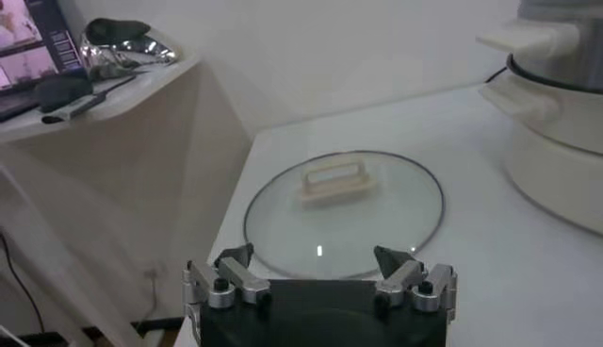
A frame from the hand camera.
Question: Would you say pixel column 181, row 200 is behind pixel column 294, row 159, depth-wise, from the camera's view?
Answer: Yes

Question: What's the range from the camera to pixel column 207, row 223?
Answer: Roughly 94.2 centimetres

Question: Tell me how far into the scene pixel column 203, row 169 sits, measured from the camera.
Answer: Roughly 84.0 centimetres

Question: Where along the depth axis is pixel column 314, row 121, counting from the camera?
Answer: Roughly 73.2 centimetres

